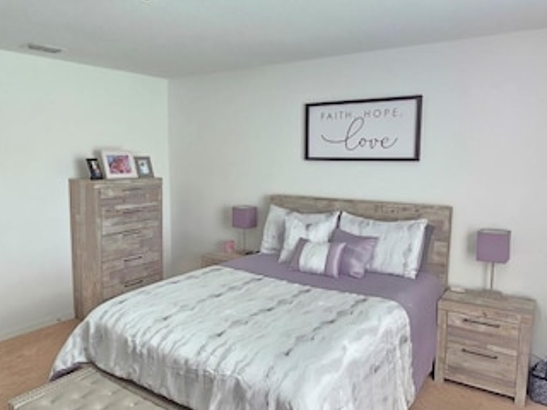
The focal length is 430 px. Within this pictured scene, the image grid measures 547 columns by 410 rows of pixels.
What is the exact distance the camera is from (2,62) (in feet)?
10.9

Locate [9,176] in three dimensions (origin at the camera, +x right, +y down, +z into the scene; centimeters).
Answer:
(-224, -24, 345)

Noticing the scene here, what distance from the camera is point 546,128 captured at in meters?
2.96

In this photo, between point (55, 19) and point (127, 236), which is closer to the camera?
point (55, 19)

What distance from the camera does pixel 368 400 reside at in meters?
2.00

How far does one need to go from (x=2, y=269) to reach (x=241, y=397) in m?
2.77

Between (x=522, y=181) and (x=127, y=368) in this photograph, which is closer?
(x=127, y=368)

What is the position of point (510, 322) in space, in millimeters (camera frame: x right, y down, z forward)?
(1465, 732, 2771)

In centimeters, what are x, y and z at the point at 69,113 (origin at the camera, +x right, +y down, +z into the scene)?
(-190, -84, 381)

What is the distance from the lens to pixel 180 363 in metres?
1.91

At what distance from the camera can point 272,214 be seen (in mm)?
3854

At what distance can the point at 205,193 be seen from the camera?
4.62 m

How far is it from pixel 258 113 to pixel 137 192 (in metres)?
1.41

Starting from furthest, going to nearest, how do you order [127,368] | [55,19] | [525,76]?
[525,76] > [55,19] > [127,368]

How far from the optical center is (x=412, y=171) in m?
3.44

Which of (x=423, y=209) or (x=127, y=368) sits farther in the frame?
(x=423, y=209)

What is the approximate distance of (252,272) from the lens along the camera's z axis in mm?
3148

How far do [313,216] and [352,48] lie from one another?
1.38 m

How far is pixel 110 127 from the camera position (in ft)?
13.7

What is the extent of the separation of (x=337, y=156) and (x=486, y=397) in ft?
6.75

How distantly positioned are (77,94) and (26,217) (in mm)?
1217

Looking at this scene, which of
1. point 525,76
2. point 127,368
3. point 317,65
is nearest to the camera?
point 127,368

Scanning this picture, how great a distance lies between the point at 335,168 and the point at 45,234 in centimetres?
269
